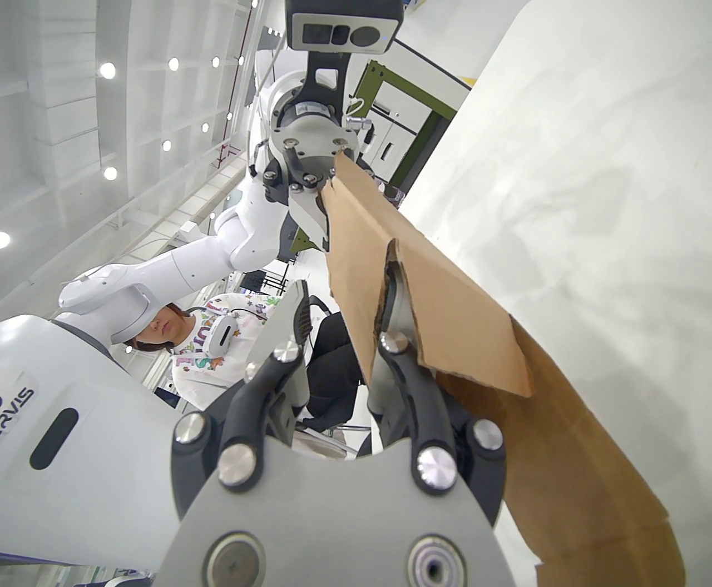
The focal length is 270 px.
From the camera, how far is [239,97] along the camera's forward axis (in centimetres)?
518.3

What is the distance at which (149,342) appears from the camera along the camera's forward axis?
0.806 meters

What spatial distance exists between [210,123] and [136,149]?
1715 mm

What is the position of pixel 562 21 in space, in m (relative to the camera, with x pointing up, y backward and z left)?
(0.296, -0.270, -0.247)

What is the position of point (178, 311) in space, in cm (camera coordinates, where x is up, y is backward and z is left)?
(-11.5, -86.4, 58.0)

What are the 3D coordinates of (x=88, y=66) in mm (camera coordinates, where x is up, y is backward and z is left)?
(2646, -2923, 3325)

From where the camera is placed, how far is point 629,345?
15.3cm

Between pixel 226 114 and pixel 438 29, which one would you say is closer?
pixel 438 29

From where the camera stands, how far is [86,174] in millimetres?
3532

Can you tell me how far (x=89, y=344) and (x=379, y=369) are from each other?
476 mm

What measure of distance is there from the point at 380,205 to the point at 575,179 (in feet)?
0.707

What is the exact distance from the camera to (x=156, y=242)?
15.385 feet

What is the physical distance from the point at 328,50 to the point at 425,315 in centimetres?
17.8

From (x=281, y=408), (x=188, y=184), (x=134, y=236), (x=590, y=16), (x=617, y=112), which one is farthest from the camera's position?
(x=188, y=184)

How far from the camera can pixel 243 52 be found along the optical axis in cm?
477.8

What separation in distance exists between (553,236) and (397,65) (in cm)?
118.0

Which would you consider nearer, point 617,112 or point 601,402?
point 601,402

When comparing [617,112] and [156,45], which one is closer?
[617,112]

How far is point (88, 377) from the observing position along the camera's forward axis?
0.317 meters

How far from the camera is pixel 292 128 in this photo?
8.27 inches

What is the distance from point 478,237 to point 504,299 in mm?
96

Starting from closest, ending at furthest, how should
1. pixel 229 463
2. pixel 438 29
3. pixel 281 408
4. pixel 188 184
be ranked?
1. pixel 229 463
2. pixel 281 408
3. pixel 438 29
4. pixel 188 184

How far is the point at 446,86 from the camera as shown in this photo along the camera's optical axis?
3.428 feet
